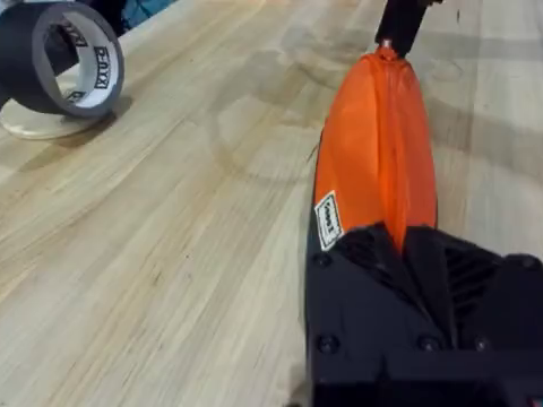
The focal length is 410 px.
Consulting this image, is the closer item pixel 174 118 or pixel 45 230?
pixel 45 230

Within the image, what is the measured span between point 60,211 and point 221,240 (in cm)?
12.9

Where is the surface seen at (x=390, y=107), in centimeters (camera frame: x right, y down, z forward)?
(6.6, -5.3, 22.5)

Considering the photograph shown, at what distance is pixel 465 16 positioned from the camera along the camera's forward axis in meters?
0.601

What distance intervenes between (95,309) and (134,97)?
260 mm

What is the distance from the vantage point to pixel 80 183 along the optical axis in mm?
351

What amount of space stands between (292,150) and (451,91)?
210 millimetres

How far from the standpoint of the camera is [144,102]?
1.447 ft

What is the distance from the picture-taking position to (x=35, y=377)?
23.3 cm

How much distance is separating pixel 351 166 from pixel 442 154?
0.611 feet

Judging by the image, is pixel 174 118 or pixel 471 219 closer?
pixel 471 219

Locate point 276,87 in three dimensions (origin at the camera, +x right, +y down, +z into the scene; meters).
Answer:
(0.006, -0.128, 0.458)

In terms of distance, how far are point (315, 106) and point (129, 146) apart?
186 mm

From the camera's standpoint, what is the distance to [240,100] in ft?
1.447

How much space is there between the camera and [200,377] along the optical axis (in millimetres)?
228

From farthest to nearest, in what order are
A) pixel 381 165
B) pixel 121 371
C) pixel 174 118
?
pixel 174 118
pixel 121 371
pixel 381 165

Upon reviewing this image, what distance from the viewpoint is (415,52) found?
1.694 ft

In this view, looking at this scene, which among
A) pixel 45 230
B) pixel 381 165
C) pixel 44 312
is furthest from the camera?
pixel 45 230

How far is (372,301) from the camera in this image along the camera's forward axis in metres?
0.139

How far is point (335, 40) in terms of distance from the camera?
1.797 ft

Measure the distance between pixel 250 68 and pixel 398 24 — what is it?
20.1cm

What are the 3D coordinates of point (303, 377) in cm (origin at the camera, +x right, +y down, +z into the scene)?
(1.8, 9.6, 22.6)
